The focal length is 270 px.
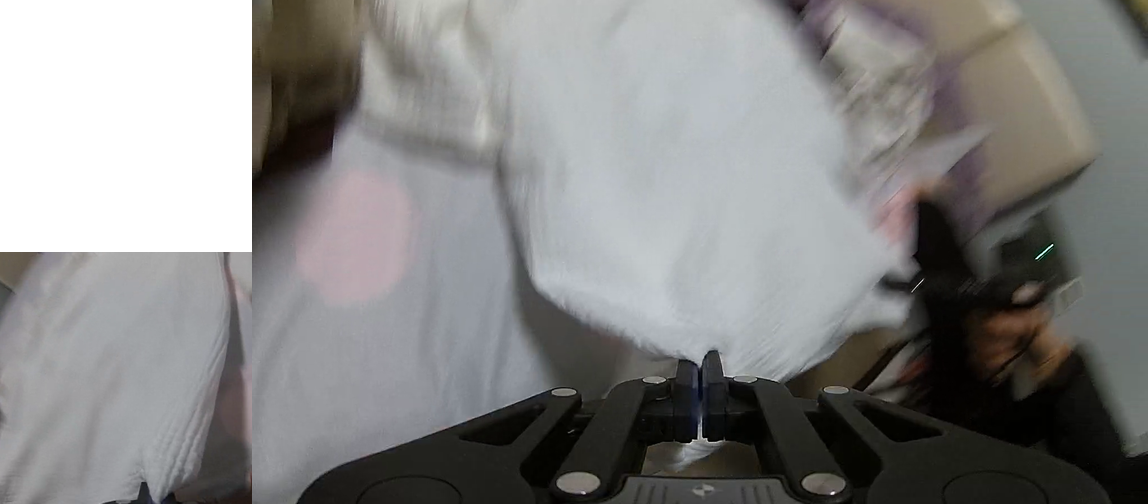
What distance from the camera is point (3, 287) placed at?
219.5cm

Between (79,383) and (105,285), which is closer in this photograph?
(79,383)

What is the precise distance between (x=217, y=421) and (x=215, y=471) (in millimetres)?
40

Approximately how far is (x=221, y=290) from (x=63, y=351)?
0.264 metres

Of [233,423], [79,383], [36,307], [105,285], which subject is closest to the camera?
[233,423]

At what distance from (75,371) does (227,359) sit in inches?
8.20

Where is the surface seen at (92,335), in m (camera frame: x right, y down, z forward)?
(-0.047, -0.059, 0.372)

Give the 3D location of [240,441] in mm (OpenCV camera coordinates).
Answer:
(73, 40, 159)

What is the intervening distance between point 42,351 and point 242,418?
1.308 feet

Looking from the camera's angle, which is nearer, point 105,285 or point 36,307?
point 105,285

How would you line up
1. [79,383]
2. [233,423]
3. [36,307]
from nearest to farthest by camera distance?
[233,423]
[79,383]
[36,307]

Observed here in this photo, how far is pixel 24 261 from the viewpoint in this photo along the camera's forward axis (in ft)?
7.955

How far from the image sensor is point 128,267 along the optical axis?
422mm

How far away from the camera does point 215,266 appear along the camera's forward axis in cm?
24.4

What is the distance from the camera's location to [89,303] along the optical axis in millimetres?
446

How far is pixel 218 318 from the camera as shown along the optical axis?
207 millimetres

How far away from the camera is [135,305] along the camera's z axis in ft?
1.102

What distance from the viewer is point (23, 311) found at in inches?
32.45

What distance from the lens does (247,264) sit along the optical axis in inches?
9.46

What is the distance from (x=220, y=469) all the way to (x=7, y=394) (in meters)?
0.484

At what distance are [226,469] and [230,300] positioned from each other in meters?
0.152

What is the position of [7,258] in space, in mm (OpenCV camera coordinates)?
(-1140, -1170, 2230)

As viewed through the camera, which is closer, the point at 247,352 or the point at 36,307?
the point at 247,352
